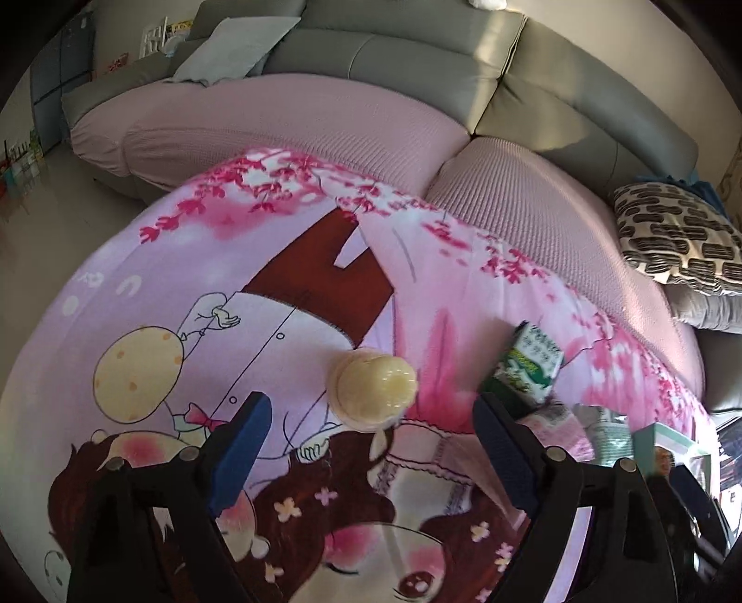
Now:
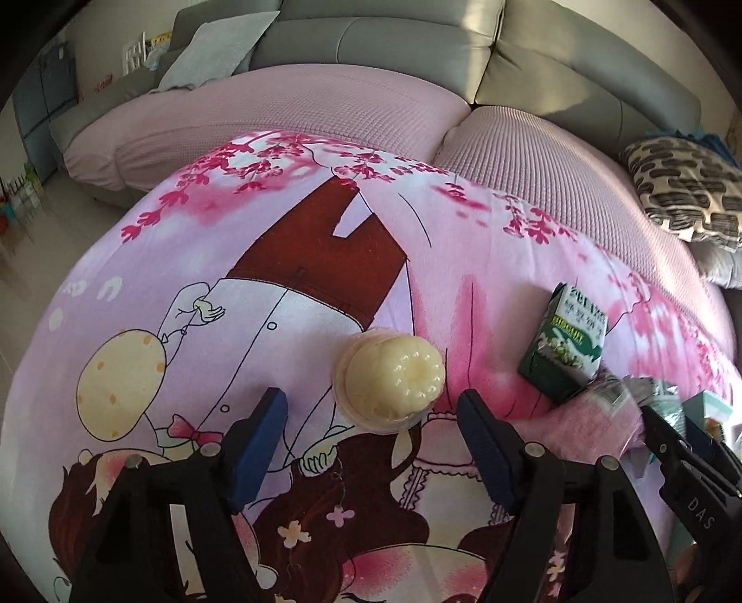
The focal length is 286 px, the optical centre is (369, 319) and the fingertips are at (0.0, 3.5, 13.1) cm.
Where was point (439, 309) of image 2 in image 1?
[416, 335]
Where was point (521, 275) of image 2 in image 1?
[491, 311]
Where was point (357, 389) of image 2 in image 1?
[347, 394]
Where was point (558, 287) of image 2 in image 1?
[521, 324]
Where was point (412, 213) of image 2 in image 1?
[403, 249]
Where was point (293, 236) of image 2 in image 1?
[300, 262]
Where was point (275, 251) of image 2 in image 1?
[285, 273]
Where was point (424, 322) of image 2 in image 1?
[403, 345]
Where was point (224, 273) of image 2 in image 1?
[240, 287]
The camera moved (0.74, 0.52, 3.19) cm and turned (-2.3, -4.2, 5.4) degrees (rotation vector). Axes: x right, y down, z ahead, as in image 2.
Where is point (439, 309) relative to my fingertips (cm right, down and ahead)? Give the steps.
Same point in image 1: (416, 335)
Lens distortion: small
With the camera's turn undone = (416, 335) rotated by (2.3, 4.2, -5.4) degrees = (439, 318)
Parallax in y = 318 - 309 = 9 px, too small to triangulate
Estimated depth ~ 14.4 cm
Right of the camera = (x - centre x) * depth / focal length = (439 - 369) * 14.4 / 286 = 3.5 cm
Down from the camera = (y - centre y) * depth / focal length = (309 - 319) * 14.4 / 286 = -0.5 cm
From the fingertips = (right, down, depth) - fingertips = (3.5, -0.5, 14.4) - (0.0, 3.5, 13.1) = (3.5, -4.0, 1.3) cm
Would the fingertips close on that exact spot? no
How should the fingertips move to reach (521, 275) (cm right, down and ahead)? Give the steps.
Same point in image 1: (491, 311)
Lens distortion: too large to triangulate
Estimated depth ~ 17.0 cm
Right of the camera ~ 10.2 cm
Down from the camera ~ -2.9 cm
From the fingertips = (right, down, depth) - fingertips = (10.2, -2.9, 17.0) - (0.0, 3.5, 13.1) = (10.2, -6.4, 3.9) cm
Would the fingertips close on that exact spot? no
